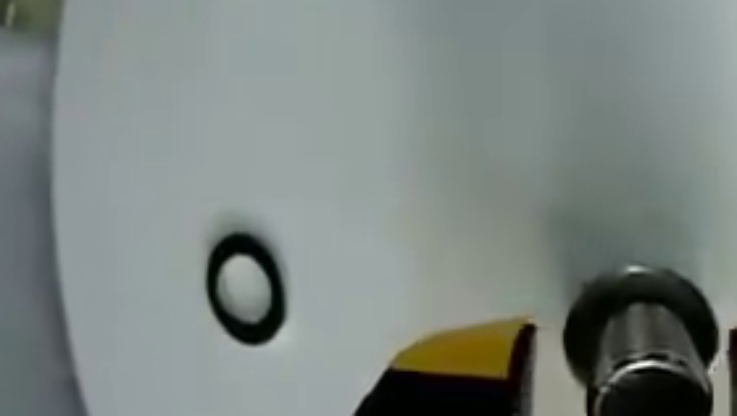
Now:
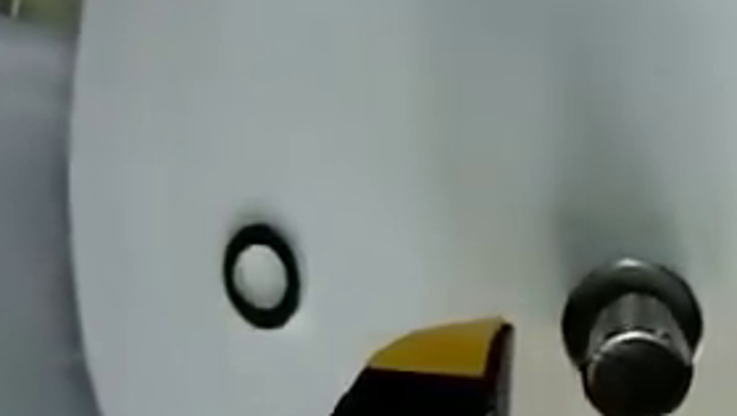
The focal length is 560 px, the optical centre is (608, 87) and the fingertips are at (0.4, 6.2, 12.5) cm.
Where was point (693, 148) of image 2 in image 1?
[699, 145]
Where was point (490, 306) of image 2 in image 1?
[501, 311]
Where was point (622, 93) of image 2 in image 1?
[622, 86]
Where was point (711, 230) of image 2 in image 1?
[721, 233]
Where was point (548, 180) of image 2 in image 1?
[544, 181]
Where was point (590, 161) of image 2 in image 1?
[589, 161]
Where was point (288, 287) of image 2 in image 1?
[273, 300]
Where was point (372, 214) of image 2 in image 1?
[358, 221]
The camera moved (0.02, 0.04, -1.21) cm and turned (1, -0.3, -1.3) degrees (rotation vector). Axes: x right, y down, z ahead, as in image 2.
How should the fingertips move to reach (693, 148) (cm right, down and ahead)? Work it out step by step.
Same point in image 1: (699, 145)
Lens distortion: small
Corrected for the turn = (699, 145) rotated by (-1, 0.3, 1.3) degrees = (701, 157)
Parallax in y = 157 - 148 = 9 px, too small to triangulate
Depth by eye ~ 15.9 cm
Right of the camera = (x - centre x) * depth / focal length = (693 - 608) * 15.9 / 560 = 2.4 cm
Down from the camera = (y - centre y) * depth / focal length = (148 - 87) * 15.9 / 560 = 1.7 cm
Offset = (right, down, depth) - fingertips = (2.4, 1.7, 15.9) - (0.4, 6.2, 12.5) = (2.0, -4.5, 3.4) cm
Would the fingertips close on that exact spot? no
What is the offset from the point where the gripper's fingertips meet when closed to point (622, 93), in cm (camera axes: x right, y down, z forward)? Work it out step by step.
Same point in image 1: (622, 86)
Lens distortion: small
Corrected for the turn = (622, 86) rotated by (-1, 0.3, 1.3) degrees = (625, 96)
Parallax in x = 625 - 622 = 3 px, too small to triangulate
Depth by eye ~ 16.4 cm
Right of the camera = (x - centre x) * depth / focal length = (622 - 608) * 16.4 / 560 = 0.4 cm
Down from the camera = (y - centre y) * depth / focal length = (93 - 87) * 16.4 / 560 = 0.2 cm
Offset = (right, down, depth) - fingertips = (0.4, 0.2, 16.4) - (0.4, 6.2, 12.5) = (0.0, -6.0, 3.9) cm
Would the fingertips close on that exact spot? no
